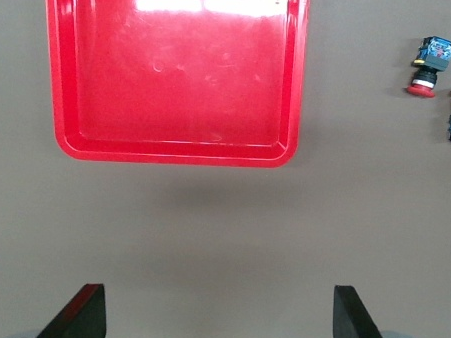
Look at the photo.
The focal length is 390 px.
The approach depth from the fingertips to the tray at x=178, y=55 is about 38.1 centimetres.
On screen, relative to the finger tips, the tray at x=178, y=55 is higher.
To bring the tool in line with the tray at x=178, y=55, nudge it left.
